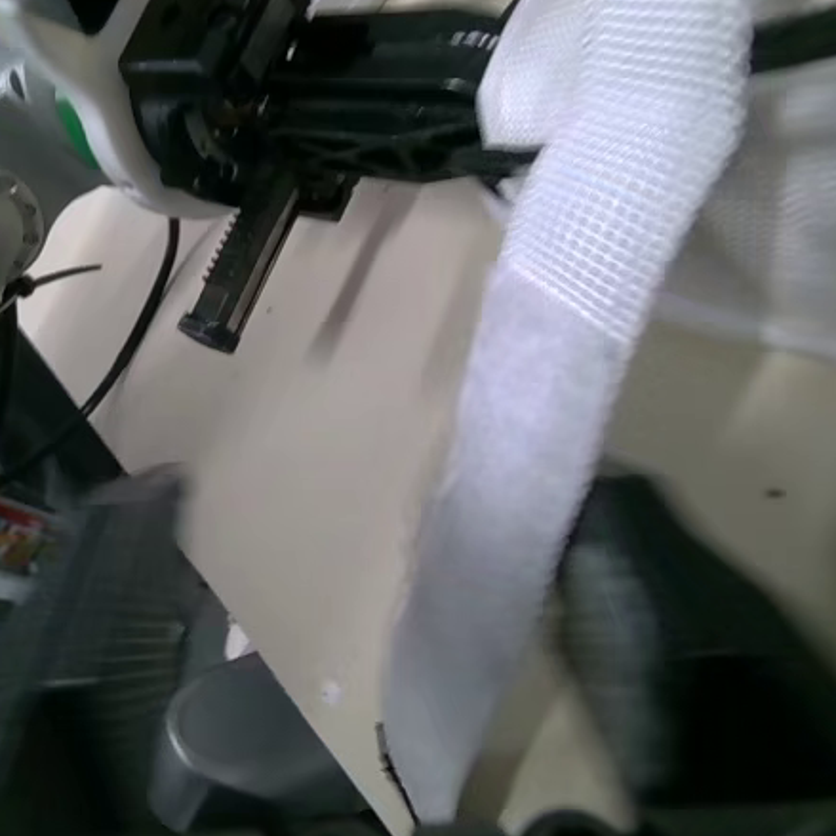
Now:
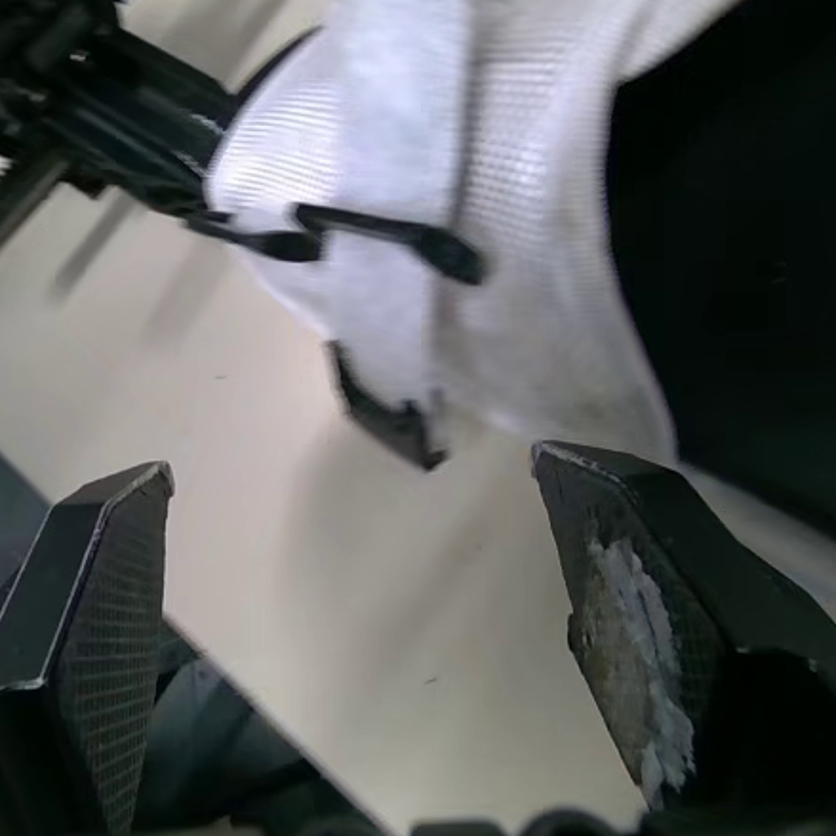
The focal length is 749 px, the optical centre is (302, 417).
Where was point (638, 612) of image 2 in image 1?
on the gripper
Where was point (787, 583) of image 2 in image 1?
on the gripper
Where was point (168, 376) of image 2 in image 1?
[394, 538]
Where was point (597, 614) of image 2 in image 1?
on the gripper
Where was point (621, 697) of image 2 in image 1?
on the gripper
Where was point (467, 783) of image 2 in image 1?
out of view
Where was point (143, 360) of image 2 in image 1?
[365, 515]
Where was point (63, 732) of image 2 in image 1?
on the gripper
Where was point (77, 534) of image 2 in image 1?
on the gripper
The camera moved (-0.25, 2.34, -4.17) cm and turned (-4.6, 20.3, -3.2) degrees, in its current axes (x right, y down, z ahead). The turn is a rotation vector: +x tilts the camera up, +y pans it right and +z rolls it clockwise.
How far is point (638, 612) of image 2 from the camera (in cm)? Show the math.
Same point in image 1: it moves with the camera, so can't triangulate
Estimated depth ≈ 7.3 cm
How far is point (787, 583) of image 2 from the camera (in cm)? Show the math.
Same point in image 1: it moves with the camera, so can't triangulate
Estimated depth ≈ 6.5 cm
